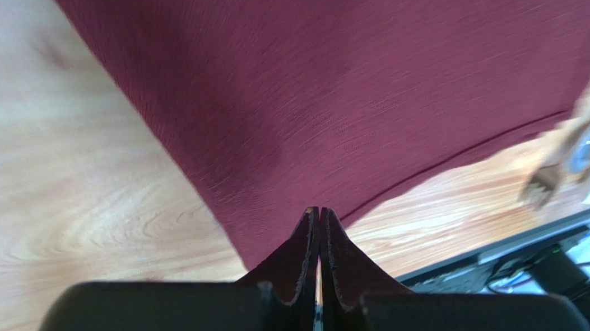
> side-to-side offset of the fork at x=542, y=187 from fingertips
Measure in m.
0.206 to the right
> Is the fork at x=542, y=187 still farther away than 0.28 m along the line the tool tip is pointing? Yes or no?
no
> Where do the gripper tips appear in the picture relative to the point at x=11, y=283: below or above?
above
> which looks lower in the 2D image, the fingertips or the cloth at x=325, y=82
the fingertips
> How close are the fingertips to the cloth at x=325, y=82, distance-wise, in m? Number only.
0.059
